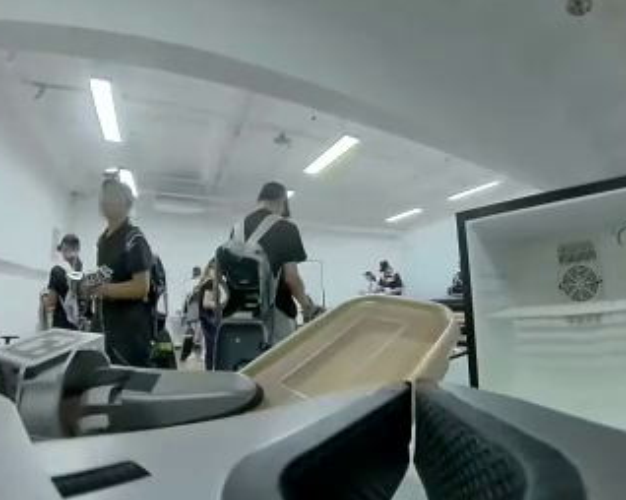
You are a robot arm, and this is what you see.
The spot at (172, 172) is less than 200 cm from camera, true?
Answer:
No.
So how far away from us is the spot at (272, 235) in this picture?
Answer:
About 167.3 cm from the camera.
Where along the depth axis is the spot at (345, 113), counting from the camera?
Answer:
The depth is 166.5 cm.
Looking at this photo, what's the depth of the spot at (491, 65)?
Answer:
That's 197.2 cm.
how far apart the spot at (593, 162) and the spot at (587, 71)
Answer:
Around 140.3 cm, point to point.
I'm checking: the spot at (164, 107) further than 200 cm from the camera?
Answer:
Yes.
